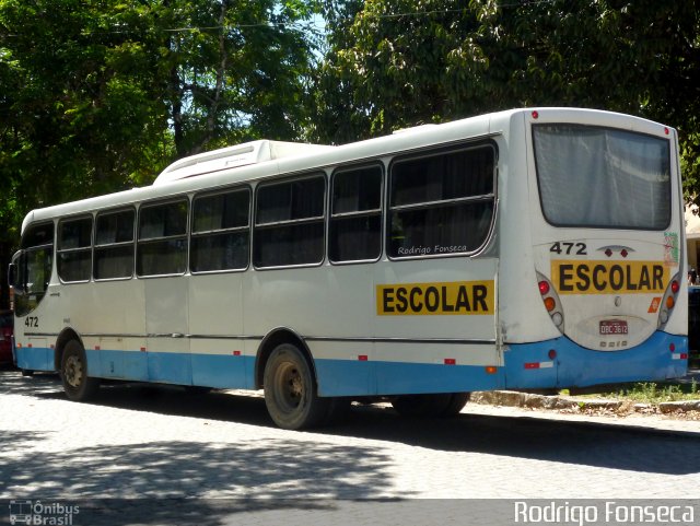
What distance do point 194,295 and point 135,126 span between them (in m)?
10.4

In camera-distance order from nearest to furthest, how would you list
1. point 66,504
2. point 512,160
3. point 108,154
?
point 66,504
point 512,160
point 108,154

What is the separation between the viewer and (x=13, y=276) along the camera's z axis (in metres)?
18.8

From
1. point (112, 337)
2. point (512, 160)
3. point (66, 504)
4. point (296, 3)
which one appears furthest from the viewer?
point (296, 3)

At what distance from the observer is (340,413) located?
12445 millimetres

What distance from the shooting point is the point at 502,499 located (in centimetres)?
790

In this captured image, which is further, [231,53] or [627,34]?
[231,53]

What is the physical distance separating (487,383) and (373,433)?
258 centimetres

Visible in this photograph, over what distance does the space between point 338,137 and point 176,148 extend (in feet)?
14.7

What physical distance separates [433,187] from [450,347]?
1.57 m

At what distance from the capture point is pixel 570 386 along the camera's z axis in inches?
392

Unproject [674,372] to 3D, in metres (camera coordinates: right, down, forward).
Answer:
(3.23, 1.09, 10.86)

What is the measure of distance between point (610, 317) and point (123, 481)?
470 centimetres

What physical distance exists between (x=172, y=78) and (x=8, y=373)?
8.03 meters

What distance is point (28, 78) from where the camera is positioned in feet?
77.5

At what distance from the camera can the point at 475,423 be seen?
12.7m

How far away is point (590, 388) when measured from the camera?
10.2 metres

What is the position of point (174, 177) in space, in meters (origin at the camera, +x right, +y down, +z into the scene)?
(-2.49, -1.21, 15.45)

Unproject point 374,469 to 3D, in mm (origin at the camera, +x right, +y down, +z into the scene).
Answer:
(214, 1796, 9461)

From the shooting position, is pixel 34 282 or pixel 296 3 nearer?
pixel 34 282

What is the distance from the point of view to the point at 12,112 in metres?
23.5

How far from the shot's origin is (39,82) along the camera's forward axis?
919 inches

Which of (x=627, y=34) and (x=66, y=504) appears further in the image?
(x=627, y=34)
